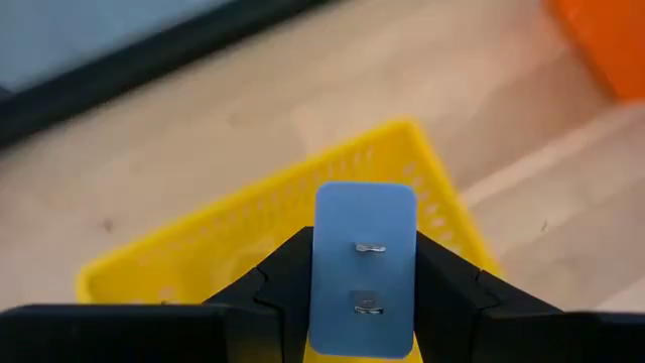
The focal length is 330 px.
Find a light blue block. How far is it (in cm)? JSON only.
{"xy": [366, 211], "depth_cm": 8.6}
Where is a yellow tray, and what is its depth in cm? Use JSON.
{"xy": [171, 268], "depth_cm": 16.8}
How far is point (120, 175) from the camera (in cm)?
18.4
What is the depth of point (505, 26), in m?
0.210
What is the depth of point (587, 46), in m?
0.204
